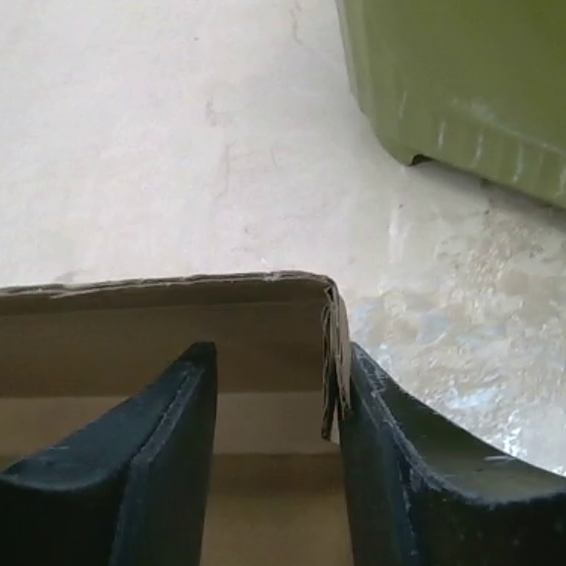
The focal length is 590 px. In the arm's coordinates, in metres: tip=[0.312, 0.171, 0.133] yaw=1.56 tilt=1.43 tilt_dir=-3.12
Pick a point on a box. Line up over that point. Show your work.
Box: at (556, 57)
Spot straight below the gripper: (336, 472)
Offset right in the image ≈ 0.093 m
Offset up in the image ≈ 0.101 m
Image right, in the arm's axes = (cos(yaw), sin(yaw)) = (cos(1.56), sin(1.56)) = (0.011, 1.000)
Image up, in the arm's axes = (-sin(yaw), cos(yaw)) = (-1.000, 0.011)
Move = offset right * image right + offset up * image up = 0.093 * (0.011, 1.000) + 0.101 * (-1.000, 0.011) = (-0.100, 0.094) m
Goal = tip + move = (0.312, 0.171) + (-0.100, 0.094) = (0.212, 0.265) m
Length of the move = sqrt((-0.100)^2 + 0.094^2) = 0.137 m
Lined up before moving (within 0.02 m)? 0.137 >= 0.02, so no
